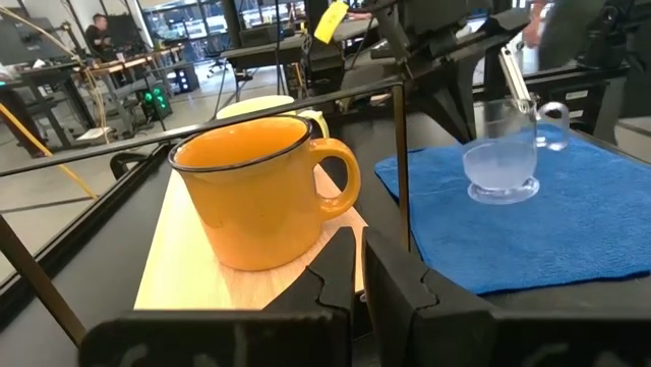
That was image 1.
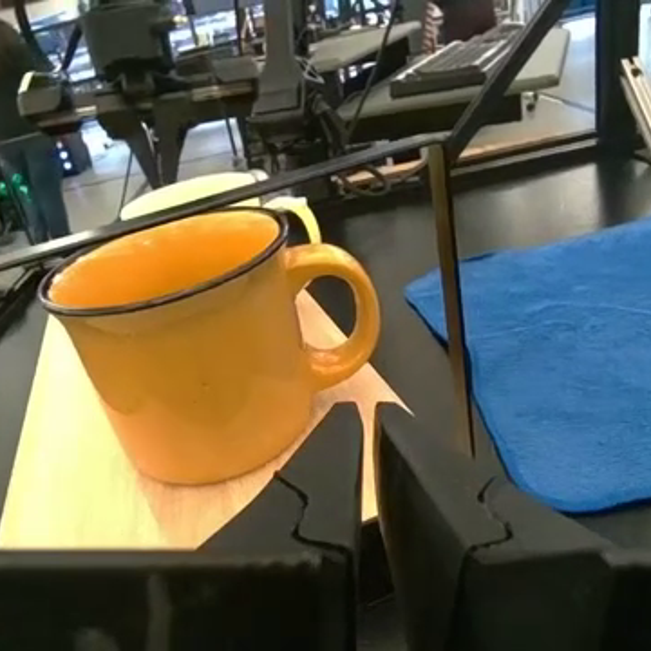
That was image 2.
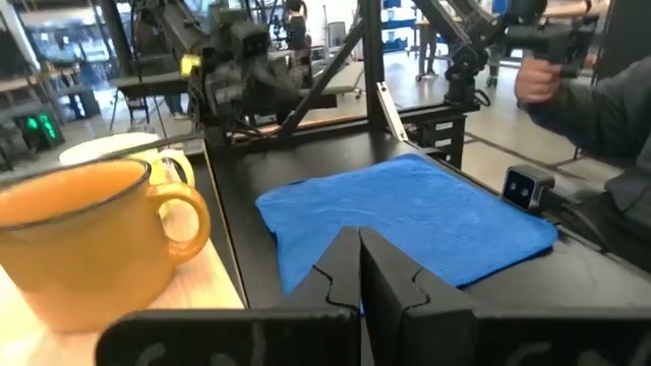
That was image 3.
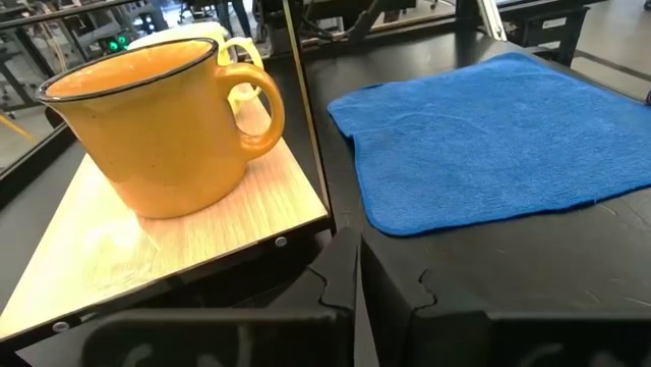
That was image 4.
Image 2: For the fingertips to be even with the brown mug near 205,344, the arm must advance 11 centimetres.
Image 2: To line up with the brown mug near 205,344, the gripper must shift left.
